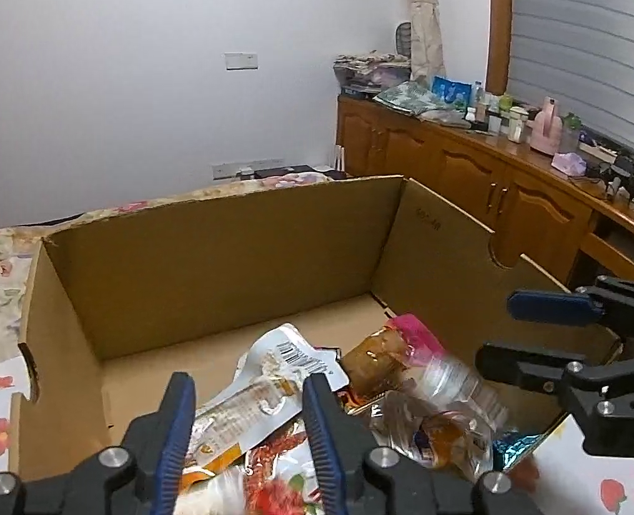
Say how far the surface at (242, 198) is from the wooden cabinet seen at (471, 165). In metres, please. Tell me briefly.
~1.40 meters
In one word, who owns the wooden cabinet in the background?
Unknown
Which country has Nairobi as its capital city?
Kenya
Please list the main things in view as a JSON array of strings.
["cardboard box", "plastic packages", "gripper fingers", "wooden cabinet", "pink container", "wall socket plate", "curtain", "patterned cloth"]
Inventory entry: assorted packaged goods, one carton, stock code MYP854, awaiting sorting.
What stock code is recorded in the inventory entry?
MYP854
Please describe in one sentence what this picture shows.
An open cardboard box holding assorted packaged items stands in a room with a wooden cabinet along the wall, while dark gripper fingers appear at the bottom and right of the view.
